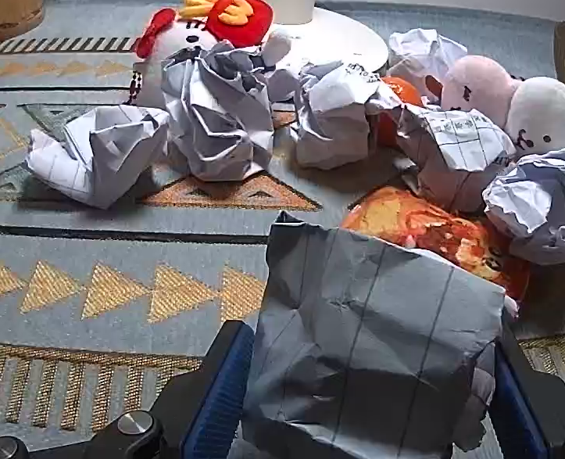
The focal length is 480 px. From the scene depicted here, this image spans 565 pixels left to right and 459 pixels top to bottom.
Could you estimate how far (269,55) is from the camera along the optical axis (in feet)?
0.838

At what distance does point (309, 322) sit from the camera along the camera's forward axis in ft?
0.330

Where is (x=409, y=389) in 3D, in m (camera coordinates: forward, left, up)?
(0.087, -0.024, -0.031)

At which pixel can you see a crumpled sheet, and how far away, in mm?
(376, 357), 88 mm

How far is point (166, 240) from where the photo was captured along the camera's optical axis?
20.2 centimetres

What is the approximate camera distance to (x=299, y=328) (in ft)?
0.338

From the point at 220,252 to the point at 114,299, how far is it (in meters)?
0.049

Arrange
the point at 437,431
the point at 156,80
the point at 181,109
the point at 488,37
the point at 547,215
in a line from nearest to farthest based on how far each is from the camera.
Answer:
1. the point at 437,431
2. the point at 547,215
3. the point at 181,109
4. the point at 156,80
5. the point at 488,37

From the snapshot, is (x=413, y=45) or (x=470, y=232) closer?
(x=470, y=232)

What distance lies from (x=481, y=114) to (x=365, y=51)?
0.154 m

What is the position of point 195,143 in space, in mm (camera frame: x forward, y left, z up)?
(219, 41, 39)

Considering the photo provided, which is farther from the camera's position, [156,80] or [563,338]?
[156,80]

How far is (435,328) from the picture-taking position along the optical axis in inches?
3.54

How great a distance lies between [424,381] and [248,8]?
0.229m

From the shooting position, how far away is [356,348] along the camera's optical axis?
9.0 cm

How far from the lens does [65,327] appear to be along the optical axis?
16.4 cm

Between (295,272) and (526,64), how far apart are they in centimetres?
42.5

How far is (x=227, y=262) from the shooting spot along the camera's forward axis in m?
0.197
